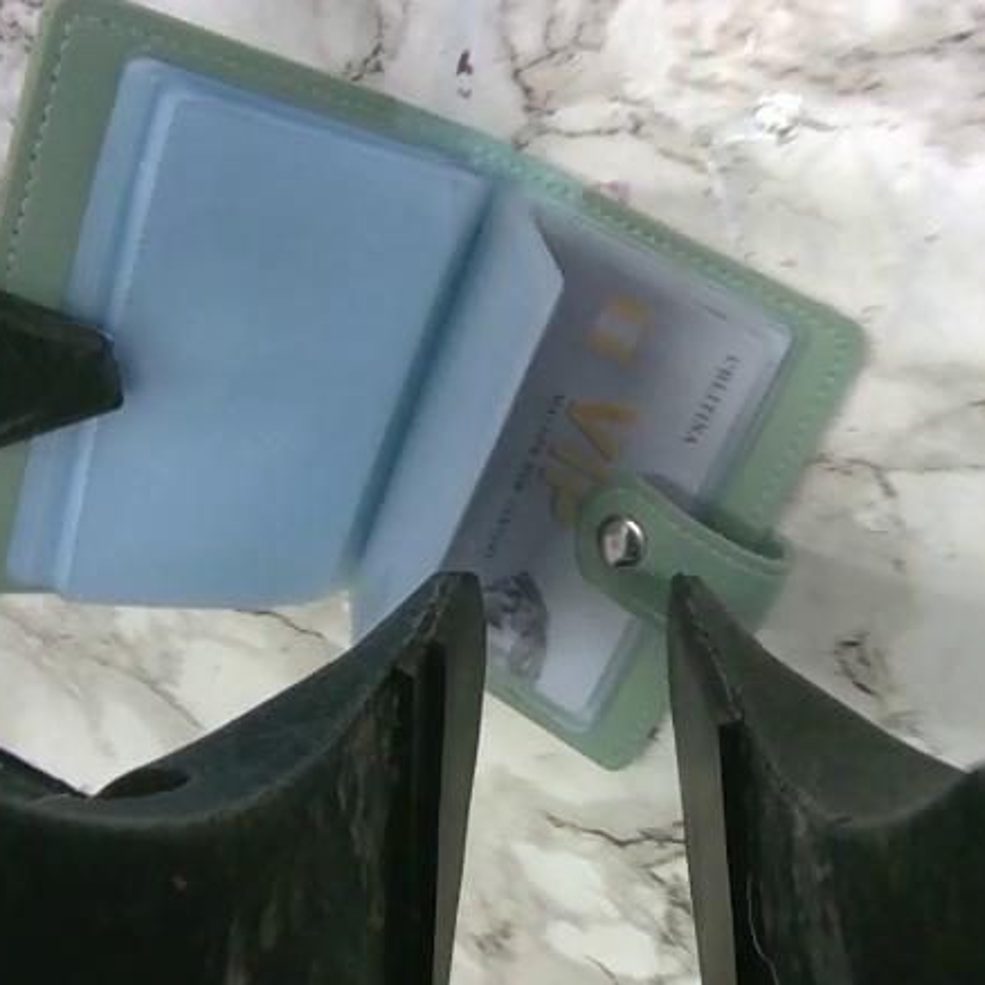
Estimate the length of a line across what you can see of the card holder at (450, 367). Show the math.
True span ≈ 13.4 cm
Edges: (5, 289), (788, 492)
Span in the image = √((788 - 5)² + (492 - 289)²) = 809 px
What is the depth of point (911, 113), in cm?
16.1
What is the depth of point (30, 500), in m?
0.16
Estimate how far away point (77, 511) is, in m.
0.17
